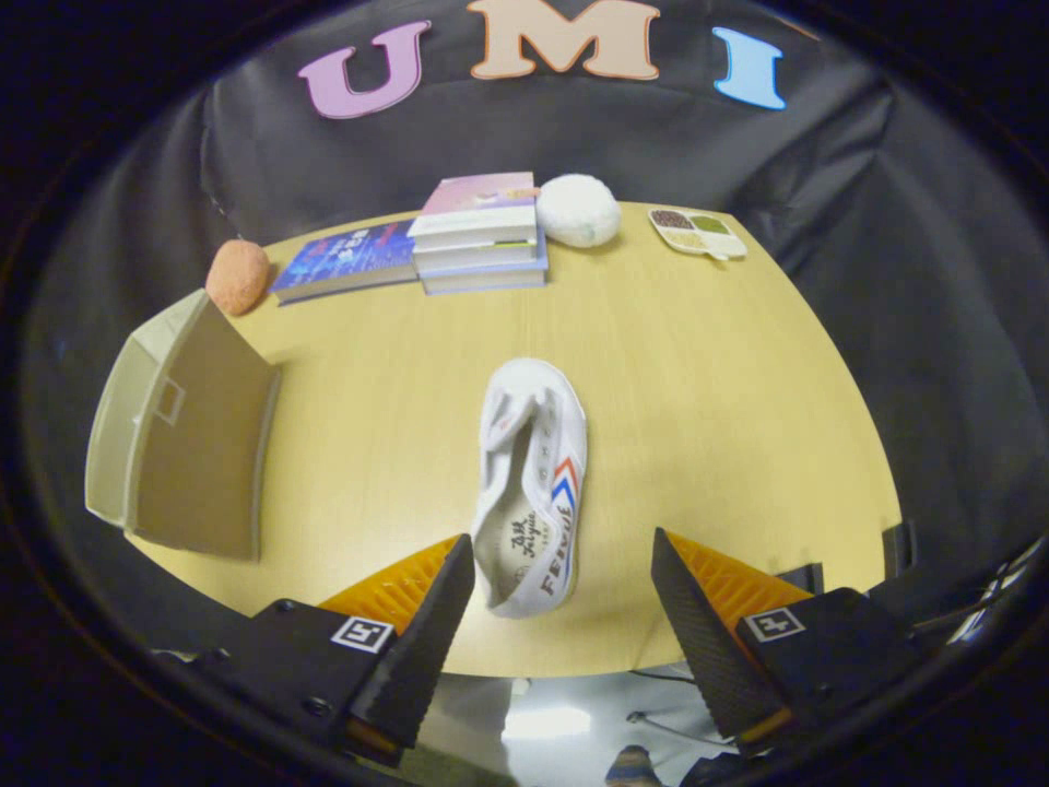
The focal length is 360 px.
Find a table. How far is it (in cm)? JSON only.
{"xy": [729, 415], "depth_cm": 34.3}
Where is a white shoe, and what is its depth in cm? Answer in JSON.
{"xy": [529, 488], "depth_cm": 23.7}
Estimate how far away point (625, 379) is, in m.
0.364
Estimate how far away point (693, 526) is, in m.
0.280
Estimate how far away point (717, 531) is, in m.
0.277
